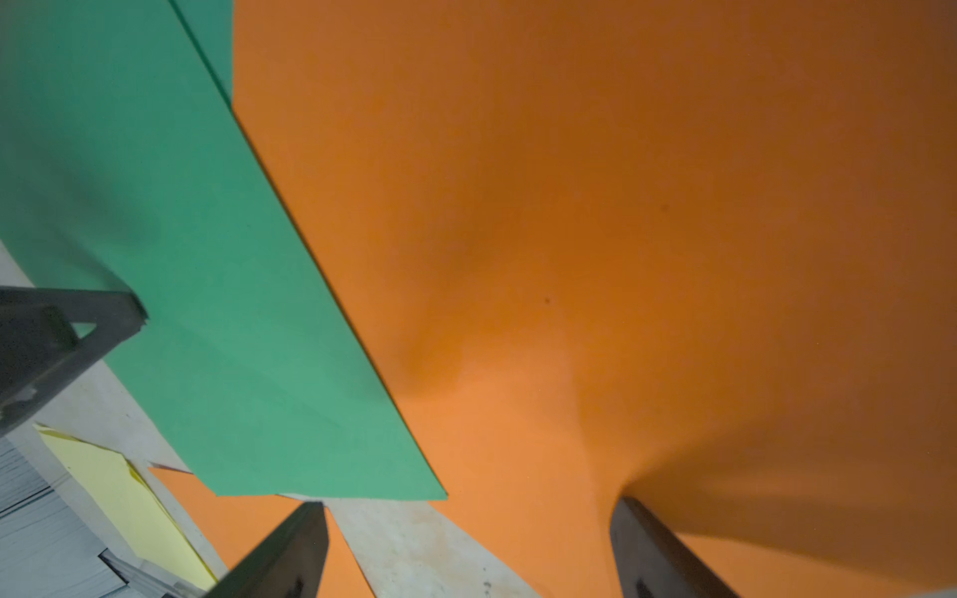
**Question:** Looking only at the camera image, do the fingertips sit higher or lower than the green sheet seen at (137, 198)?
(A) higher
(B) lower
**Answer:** (B) lower

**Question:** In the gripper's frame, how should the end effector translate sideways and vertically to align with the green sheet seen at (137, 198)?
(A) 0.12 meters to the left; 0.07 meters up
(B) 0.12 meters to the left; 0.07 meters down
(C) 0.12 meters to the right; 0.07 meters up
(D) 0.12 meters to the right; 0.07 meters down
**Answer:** (A) 0.12 meters to the left; 0.07 meters up

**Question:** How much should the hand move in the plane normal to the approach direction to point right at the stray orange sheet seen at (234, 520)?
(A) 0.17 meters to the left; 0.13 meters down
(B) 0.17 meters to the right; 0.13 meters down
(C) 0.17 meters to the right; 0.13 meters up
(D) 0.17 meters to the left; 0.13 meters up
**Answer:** (A) 0.17 meters to the left; 0.13 meters down

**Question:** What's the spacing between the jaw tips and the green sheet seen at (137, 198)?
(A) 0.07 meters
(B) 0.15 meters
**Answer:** (B) 0.15 meters

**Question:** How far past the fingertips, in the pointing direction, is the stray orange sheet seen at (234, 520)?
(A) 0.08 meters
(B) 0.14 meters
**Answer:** (A) 0.08 meters

